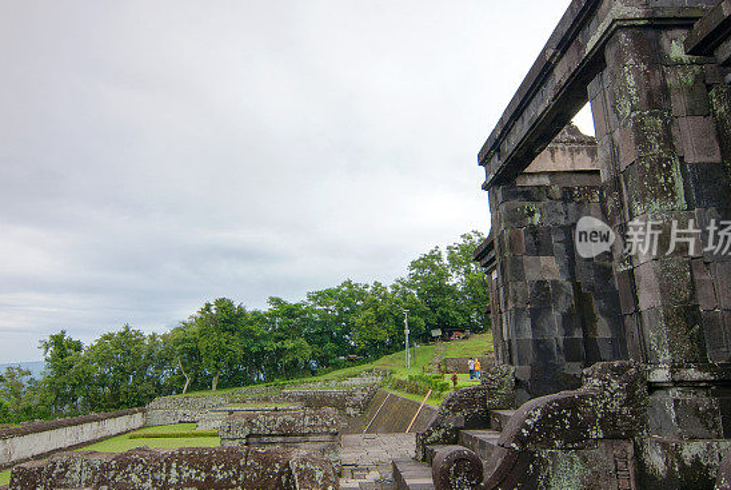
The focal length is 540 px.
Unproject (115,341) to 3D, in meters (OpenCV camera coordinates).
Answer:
(-22.35, 8.56, 46.85)

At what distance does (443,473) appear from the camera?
4363 mm

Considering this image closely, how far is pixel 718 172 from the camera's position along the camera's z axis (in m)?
4.97

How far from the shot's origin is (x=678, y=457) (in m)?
4.27

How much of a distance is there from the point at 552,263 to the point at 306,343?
53.3 metres

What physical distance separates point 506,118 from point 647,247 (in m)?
3.95

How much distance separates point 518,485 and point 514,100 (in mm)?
5461

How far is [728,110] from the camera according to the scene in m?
5.07

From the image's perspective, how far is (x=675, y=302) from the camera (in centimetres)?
470

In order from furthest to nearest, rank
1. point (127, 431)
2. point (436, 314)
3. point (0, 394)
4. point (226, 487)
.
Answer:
1. point (436, 314)
2. point (0, 394)
3. point (127, 431)
4. point (226, 487)

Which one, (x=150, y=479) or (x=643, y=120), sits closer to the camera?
(x=150, y=479)

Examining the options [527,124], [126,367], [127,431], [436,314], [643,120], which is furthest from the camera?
[436,314]

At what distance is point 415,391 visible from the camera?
25.1 m

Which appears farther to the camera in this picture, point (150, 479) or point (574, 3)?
point (574, 3)

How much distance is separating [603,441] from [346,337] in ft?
206

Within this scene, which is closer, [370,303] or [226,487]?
[226,487]

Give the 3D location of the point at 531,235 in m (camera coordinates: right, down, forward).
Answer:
(2.57, -0.15, 8.52)

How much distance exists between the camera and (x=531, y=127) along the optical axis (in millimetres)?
7479

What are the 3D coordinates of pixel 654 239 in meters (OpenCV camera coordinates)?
(2.52, -0.05, 4.85)

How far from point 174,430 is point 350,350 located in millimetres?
38654

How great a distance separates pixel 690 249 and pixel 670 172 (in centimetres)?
69

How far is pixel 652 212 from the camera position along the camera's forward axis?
488cm

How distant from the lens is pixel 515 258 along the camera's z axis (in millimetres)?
8406
